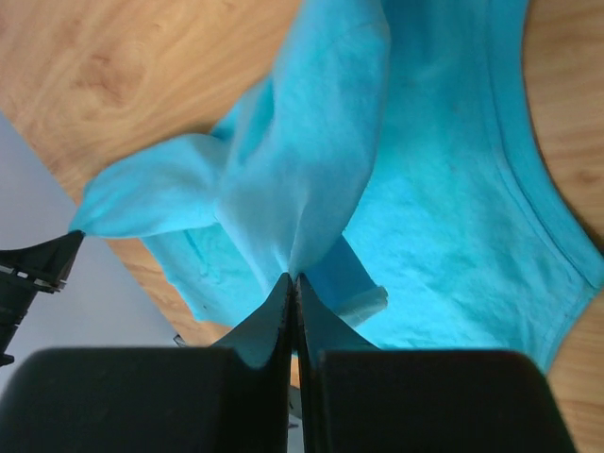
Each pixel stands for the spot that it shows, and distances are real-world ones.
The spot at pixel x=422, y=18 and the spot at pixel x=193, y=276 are 51.7 cm apart.
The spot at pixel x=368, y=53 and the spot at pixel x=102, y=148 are 46.6 cm apart.
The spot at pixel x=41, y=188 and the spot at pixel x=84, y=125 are 34.1 cm apart.
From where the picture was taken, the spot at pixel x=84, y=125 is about 50.4 cm away.
